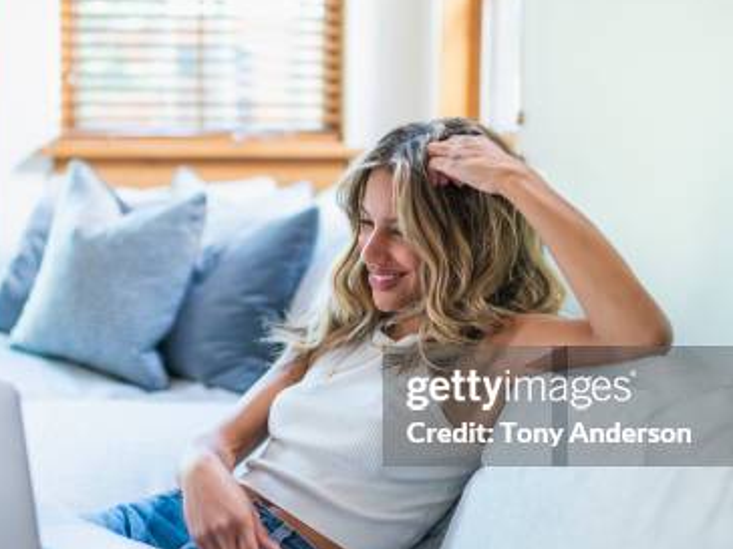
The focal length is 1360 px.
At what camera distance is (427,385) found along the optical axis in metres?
1.71

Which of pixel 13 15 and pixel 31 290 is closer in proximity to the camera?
pixel 31 290

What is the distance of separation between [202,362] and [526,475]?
168cm

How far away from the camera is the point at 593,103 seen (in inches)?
96.6

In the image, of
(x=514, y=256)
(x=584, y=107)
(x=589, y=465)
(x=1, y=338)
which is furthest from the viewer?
(x=1, y=338)

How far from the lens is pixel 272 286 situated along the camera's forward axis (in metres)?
3.11

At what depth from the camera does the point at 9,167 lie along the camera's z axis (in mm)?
4242

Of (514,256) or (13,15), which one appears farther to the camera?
(13,15)

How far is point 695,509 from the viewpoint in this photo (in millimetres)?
1258

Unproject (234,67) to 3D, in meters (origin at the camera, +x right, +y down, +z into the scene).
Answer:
(-0.42, -0.67, 4.34)

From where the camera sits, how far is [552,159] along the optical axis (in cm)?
270

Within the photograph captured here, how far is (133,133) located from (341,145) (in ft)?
2.19

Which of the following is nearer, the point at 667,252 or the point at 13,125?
the point at 667,252

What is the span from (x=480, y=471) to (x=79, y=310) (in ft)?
5.75

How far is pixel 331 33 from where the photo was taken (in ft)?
14.4

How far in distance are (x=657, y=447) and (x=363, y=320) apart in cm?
52

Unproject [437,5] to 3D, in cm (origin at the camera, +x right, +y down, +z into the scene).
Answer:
(21, -81, 410)

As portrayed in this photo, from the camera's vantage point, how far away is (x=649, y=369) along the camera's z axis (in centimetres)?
160

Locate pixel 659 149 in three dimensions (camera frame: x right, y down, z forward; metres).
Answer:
(0.45, -0.19, 2.14)

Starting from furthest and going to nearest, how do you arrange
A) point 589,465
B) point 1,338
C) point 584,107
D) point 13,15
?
point 13,15 → point 1,338 → point 584,107 → point 589,465

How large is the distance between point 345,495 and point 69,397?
4.79 feet

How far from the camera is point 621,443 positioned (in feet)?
5.02

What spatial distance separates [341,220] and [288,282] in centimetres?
23
